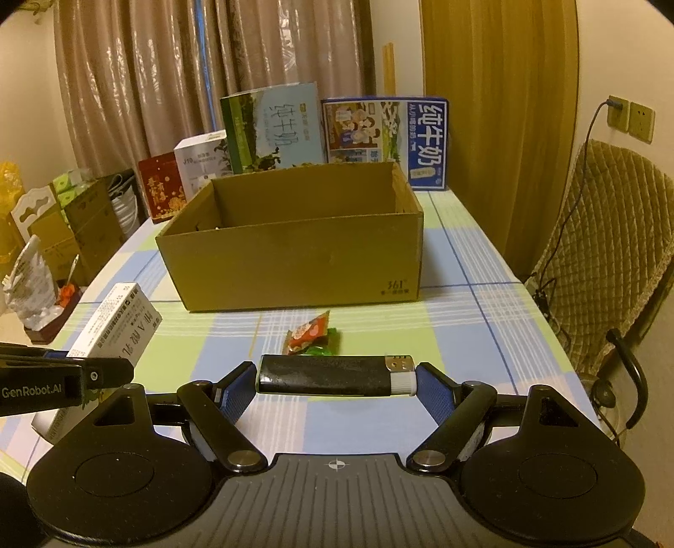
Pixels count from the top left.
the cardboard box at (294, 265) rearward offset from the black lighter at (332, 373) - 241 millimeters
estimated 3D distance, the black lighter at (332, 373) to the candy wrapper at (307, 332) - 215 millimeters
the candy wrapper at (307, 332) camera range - 352 millimeters
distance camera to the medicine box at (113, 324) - 167 millimeters
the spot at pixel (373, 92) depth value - 1341 millimeters
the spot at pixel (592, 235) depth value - 626 millimeters
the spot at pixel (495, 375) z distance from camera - 311 millimeters
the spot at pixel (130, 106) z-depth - 1199 millimeters
